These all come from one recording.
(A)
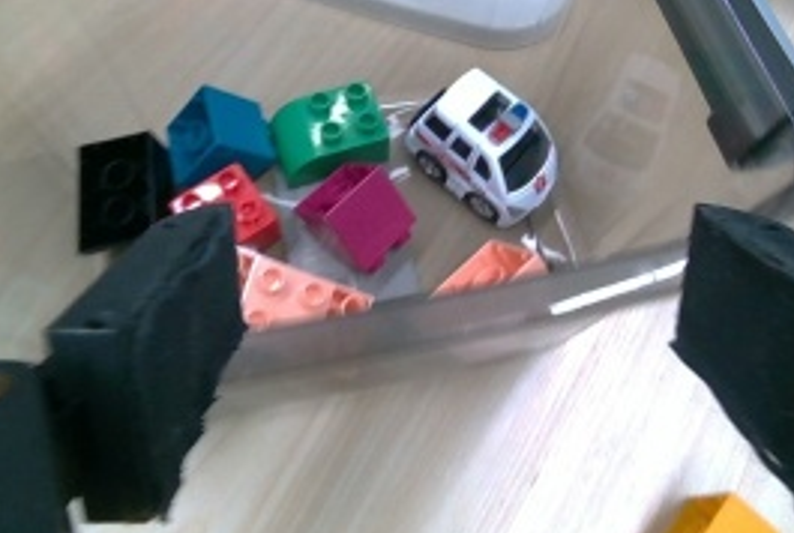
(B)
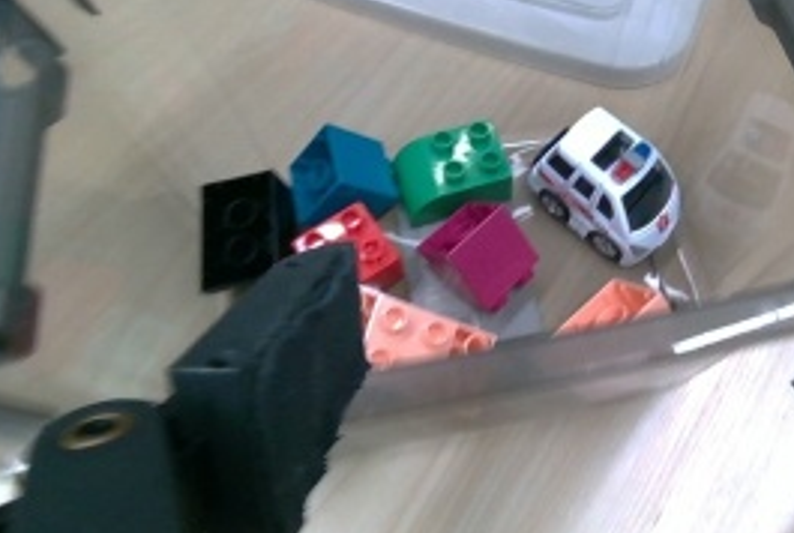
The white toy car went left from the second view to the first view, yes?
yes

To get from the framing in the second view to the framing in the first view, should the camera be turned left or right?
right

